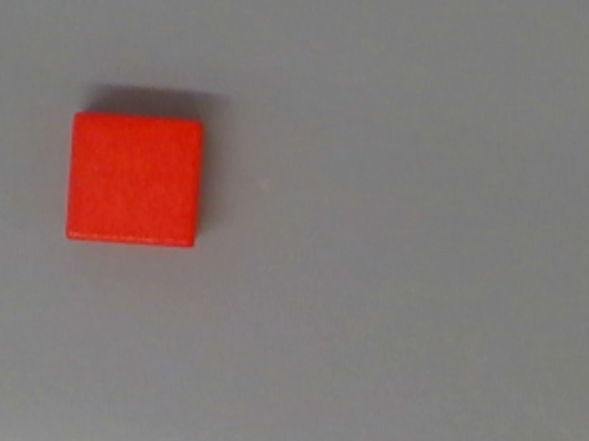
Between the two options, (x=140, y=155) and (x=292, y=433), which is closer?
(x=140, y=155)

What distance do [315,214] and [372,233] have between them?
0.022 m

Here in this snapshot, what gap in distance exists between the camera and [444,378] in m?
0.472

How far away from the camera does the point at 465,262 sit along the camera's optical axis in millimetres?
469

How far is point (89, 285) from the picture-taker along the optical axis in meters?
0.462

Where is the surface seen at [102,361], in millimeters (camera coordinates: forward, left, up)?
(464, 69, -51)

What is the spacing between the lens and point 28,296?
461 millimetres

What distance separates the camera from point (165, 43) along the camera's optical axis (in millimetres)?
455

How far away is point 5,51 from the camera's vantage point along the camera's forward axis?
452 mm

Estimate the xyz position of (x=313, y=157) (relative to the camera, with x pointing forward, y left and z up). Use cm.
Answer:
(46.3, -0.7, 2.3)

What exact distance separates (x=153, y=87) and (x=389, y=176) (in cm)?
9.1

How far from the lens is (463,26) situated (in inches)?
18.15

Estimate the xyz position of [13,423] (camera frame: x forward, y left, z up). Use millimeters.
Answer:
(464, 101, -73)

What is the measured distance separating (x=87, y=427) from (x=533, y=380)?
0.162 metres

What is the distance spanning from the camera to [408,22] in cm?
46.0

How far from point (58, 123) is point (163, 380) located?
100 mm

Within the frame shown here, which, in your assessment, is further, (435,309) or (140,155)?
(435,309)

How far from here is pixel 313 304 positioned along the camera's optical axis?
467 mm

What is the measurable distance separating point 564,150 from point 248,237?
11.9 centimetres

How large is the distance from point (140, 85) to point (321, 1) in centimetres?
7.1

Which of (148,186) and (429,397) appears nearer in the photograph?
(148,186)
